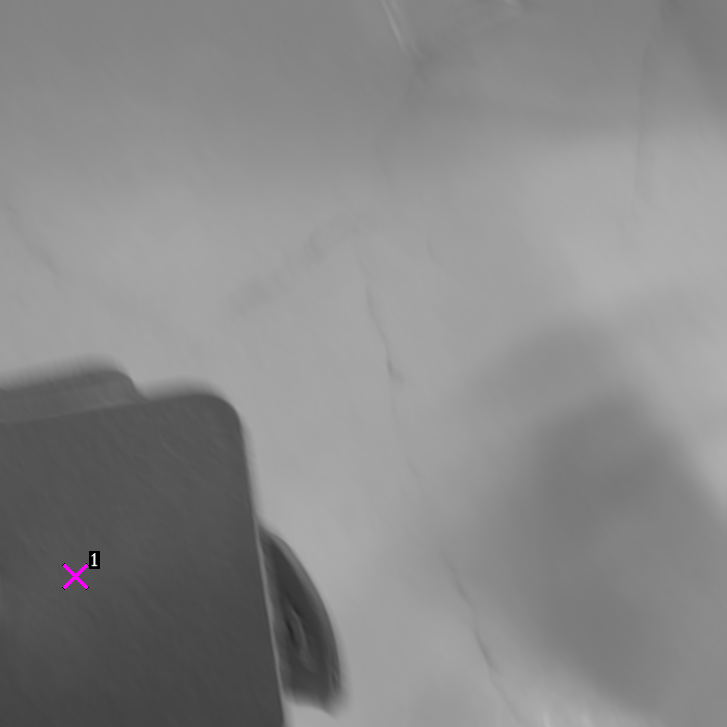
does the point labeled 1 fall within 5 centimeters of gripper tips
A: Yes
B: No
A
